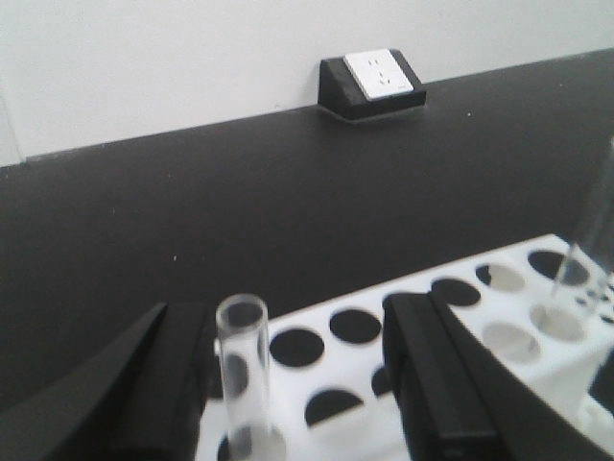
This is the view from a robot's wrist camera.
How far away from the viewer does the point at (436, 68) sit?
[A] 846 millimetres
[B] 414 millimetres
[A] 846 millimetres
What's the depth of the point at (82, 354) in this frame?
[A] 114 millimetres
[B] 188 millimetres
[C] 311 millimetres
[C] 311 millimetres
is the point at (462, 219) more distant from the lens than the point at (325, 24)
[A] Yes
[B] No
[B] No
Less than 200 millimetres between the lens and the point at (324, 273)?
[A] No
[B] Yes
[A] No
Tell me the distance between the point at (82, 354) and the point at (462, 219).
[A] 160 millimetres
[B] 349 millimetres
[B] 349 millimetres
